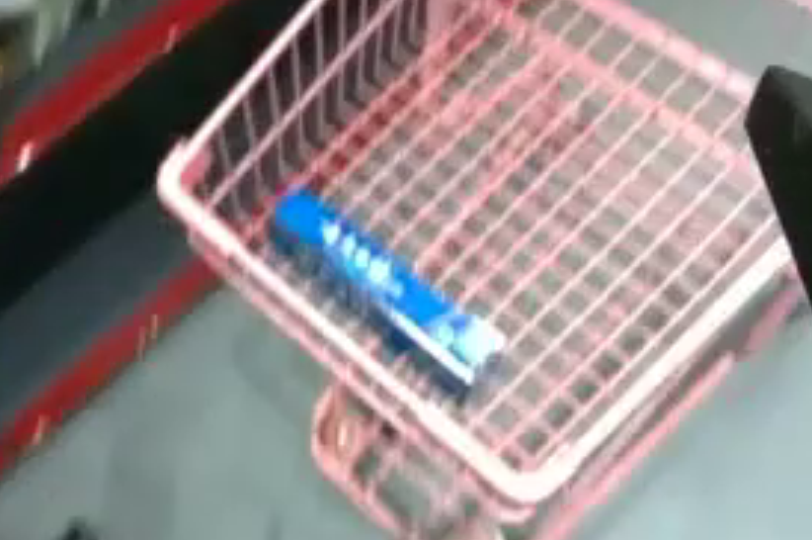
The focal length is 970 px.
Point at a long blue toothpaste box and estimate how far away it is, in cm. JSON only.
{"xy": [448, 333], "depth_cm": 69.2}
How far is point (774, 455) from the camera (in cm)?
119.3
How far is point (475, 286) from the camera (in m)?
1.298
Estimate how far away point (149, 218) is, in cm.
132.4
